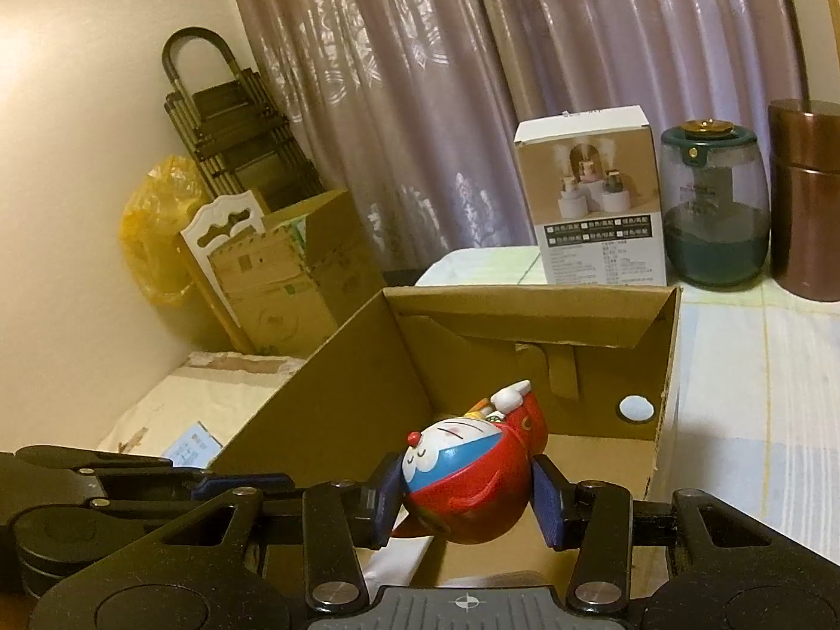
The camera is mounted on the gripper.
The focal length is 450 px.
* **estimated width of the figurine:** 3.6 centimetres
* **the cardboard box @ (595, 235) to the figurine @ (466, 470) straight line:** 36.0 centimetres
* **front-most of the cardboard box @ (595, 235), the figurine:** The figurine
